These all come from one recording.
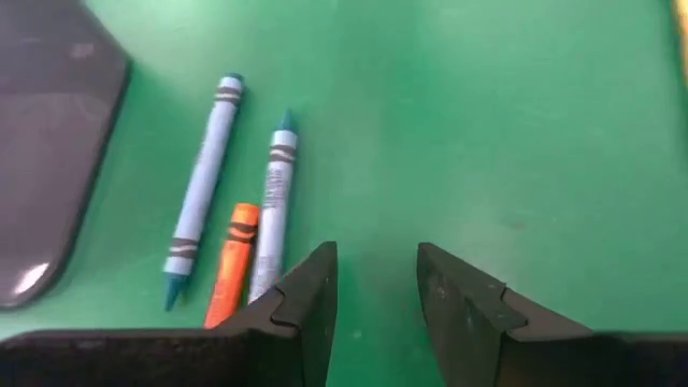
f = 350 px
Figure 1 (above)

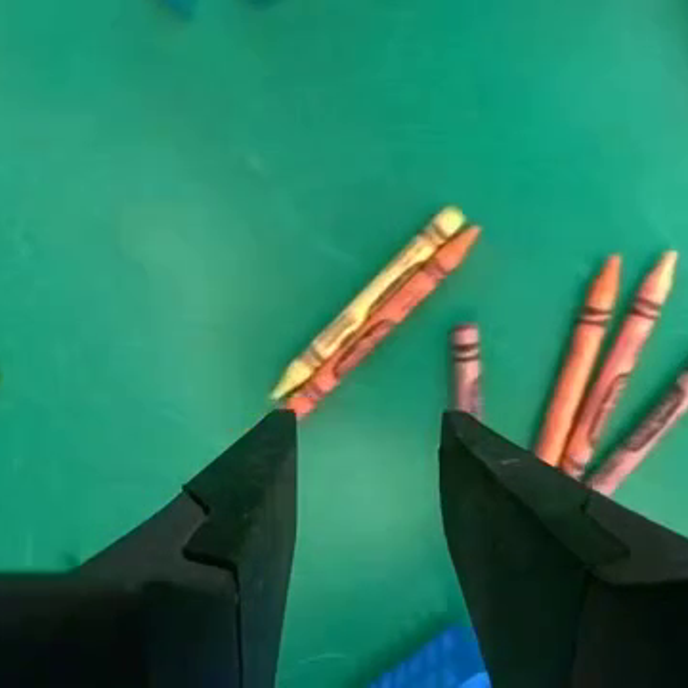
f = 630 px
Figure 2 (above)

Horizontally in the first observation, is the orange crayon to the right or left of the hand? Left
